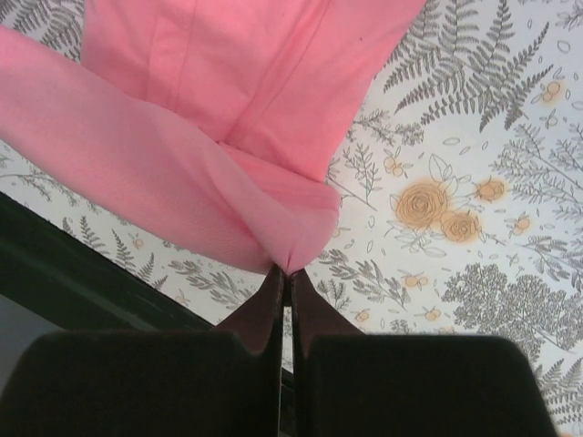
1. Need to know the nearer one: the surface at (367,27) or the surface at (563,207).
The surface at (367,27)
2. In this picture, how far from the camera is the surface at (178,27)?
9.9 inches
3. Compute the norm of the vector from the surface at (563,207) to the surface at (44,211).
18.3 inches
